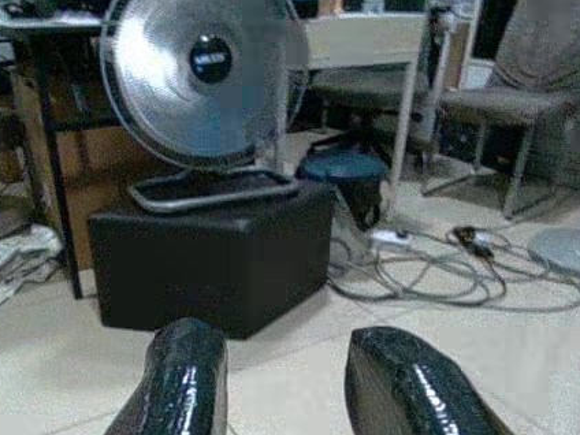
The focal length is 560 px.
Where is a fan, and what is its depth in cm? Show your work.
Position in the image: (204, 55)
Edges: (108, 95), (302, 95)
Span in pixels = 302 - 108 = 194 px
Physical span ≈ 41.8 cm
Distance from the camera = focal length · physical span / span in pixels = 560 · 41.8 / 194 = 120.7 cm
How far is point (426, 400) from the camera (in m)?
0.070
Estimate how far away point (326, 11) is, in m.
1.504
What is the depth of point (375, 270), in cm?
157.1
